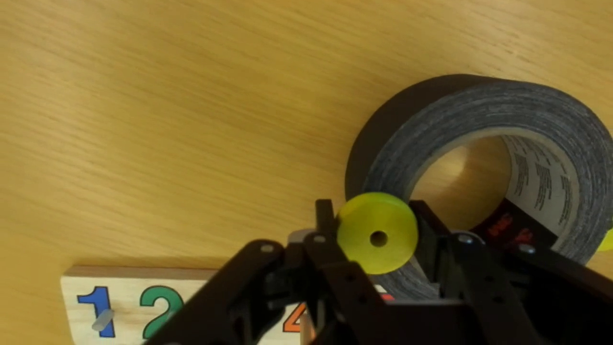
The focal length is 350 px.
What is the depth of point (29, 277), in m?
0.223
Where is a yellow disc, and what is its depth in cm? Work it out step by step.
Pixel: (377, 222)
Opposite edges: (377, 192), (377, 273)
Size in pixels = 273 − 192 = 81 px
True size ≈ 3.6 cm
Distance from the camera = focal length × true size / size in pixels = 350 × 3.6 / 81 = 15.6 cm
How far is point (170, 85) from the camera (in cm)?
18.4
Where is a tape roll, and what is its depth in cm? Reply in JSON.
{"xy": [456, 109], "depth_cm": 14.3}
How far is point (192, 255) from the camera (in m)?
0.220
